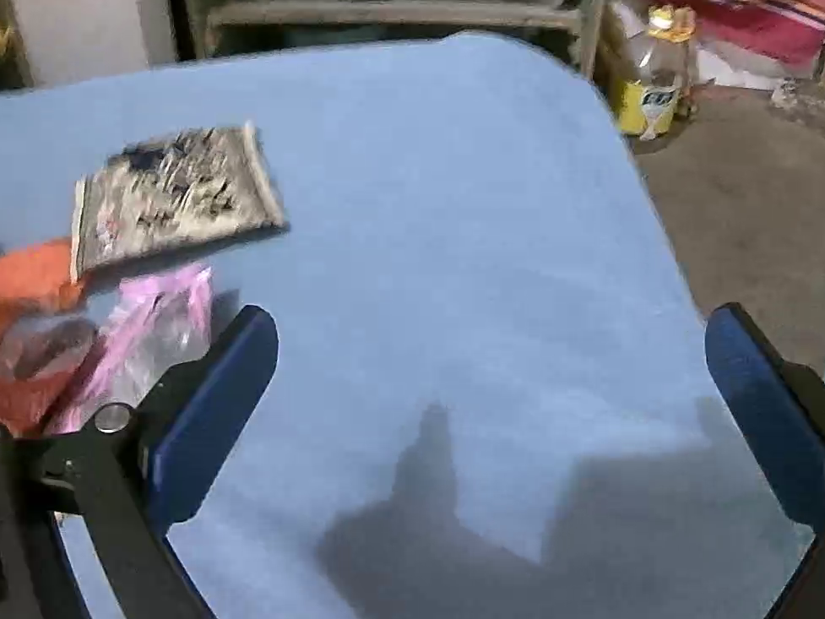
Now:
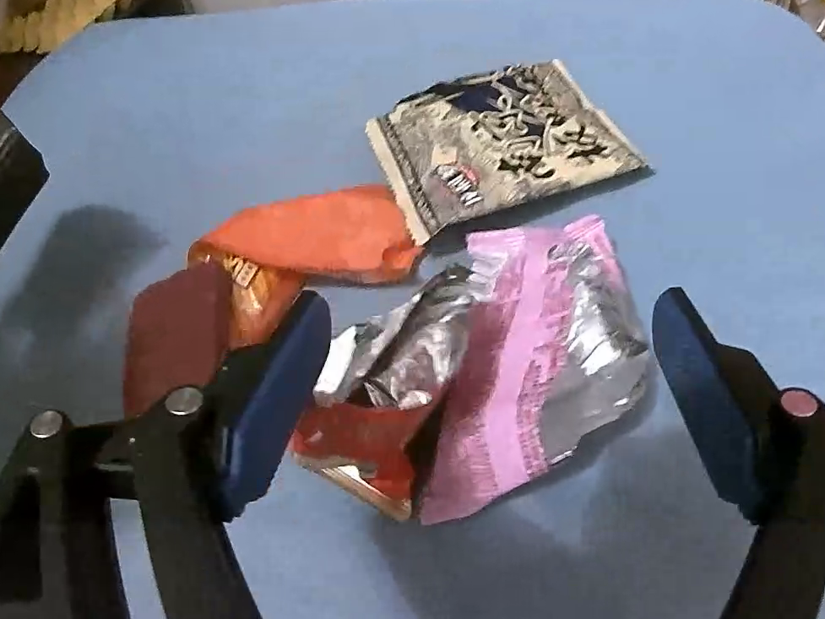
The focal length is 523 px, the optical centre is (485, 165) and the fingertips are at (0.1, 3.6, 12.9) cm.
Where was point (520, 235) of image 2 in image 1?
[154, 280]
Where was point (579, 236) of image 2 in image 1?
[187, 284]
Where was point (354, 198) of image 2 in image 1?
[47, 248]
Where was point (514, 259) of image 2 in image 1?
[145, 301]
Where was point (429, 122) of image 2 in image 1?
[110, 182]
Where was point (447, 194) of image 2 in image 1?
[94, 244]
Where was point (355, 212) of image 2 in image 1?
[45, 259]
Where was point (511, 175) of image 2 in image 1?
[143, 229]
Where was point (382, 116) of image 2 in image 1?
[90, 176]
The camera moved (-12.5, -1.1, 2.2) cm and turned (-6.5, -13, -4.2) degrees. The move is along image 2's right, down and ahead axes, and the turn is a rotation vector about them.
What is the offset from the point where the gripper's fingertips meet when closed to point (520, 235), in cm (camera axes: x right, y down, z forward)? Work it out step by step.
Match in image 1: (154, 280)
Lens distortion: too large to triangulate
Depth: about 21.4 cm
Right of the camera = (x - centre x) * depth / focal length = (520 - 485) * 21.4 / 523 = 1.4 cm
Down from the camera = (y - centre y) * depth / focal length = (235 - 165) * 21.4 / 523 = 2.9 cm
From the fingertips = (right, down, depth) - fingertips = (1.4, 2.9, 21.4) - (0.1, 3.6, 12.9) = (1.3, -0.7, 8.5) cm
Between the fingers? no
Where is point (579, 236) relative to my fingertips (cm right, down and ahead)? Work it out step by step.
Match in image 1: (187, 284)
Lens distortion: too large to triangulate
Depth: about 20.2 cm
Right of the camera = (x - centre x) * depth / focal length = (579 - 485) * 20.2 / 523 = 3.6 cm
Down from the camera = (y - centre y) * depth / focal length = (236 - 165) * 20.2 / 523 = 2.7 cm
From the fingertips = (right, down, depth) - fingertips = (3.6, 2.7, 20.2) - (0.1, 3.6, 12.9) = (3.5, -0.9, 7.3) cm
Between the fingers? no
